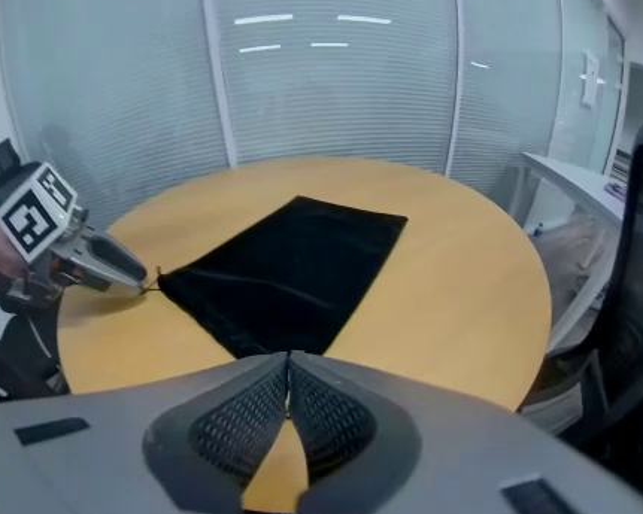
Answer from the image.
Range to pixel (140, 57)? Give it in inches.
19.5 in
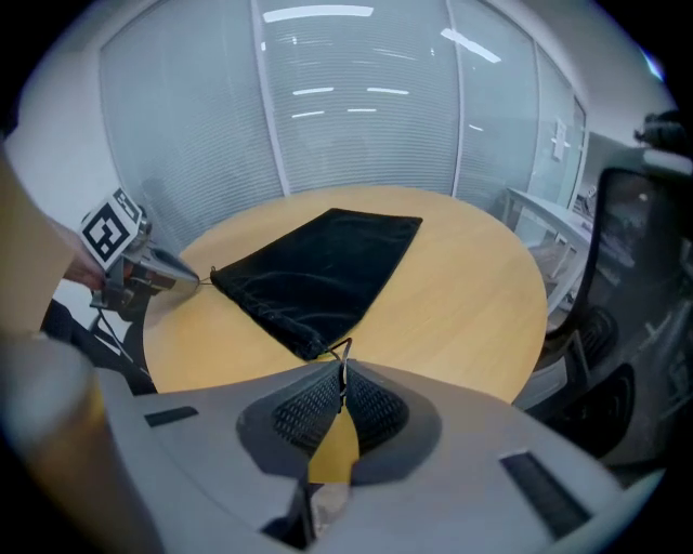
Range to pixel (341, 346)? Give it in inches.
5.5 in
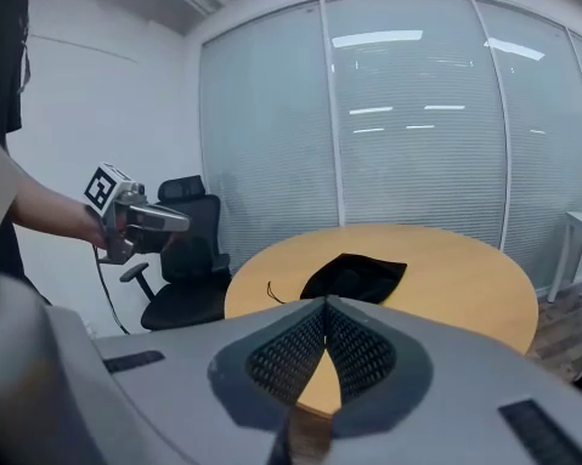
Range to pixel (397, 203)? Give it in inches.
37.1 in
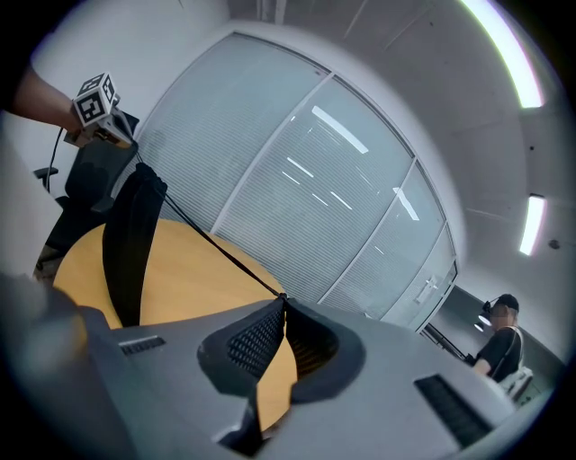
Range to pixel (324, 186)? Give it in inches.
36.8 in
